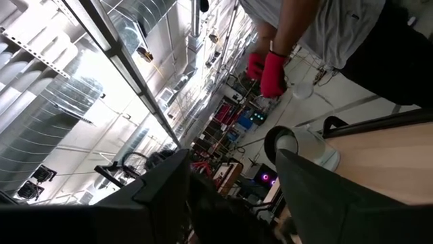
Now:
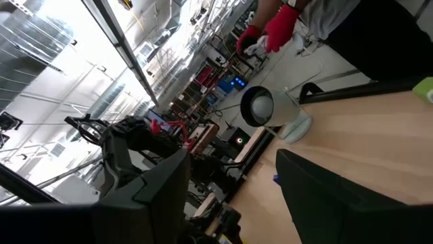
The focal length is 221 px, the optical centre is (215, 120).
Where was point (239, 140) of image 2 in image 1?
[264, 177]
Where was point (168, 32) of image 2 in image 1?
[186, 77]
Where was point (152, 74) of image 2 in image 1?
[173, 117]
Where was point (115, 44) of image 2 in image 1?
[138, 93]
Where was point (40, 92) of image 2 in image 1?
[72, 143]
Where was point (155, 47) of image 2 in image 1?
[175, 91]
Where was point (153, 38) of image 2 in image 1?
[172, 84]
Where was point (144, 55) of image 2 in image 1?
[165, 100]
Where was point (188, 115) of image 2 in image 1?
[210, 154]
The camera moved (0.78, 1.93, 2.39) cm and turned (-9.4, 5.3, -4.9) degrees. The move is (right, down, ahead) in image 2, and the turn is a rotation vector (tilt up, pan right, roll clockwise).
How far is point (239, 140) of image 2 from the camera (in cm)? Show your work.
Same point in image 1: (264, 177)
Lens distortion: small
With the camera's turn undone = (264, 177) rotated by (9.4, -5.3, 4.9) degrees = (239, 142)
Shift in y = 142 - 140 = 2 px, too small to triangulate
Depth by eye ≈ 262.2 cm
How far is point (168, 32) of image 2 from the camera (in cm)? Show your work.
Same point in image 1: (186, 77)
Lens distortion: small
With the camera's turn undone = (186, 77) rotated by (9.4, -5.3, 4.9) degrees = (169, 33)
Shift in x = 169 - 168 = 1 px, too small to triangulate
Depth by eye ≈ 478.5 cm
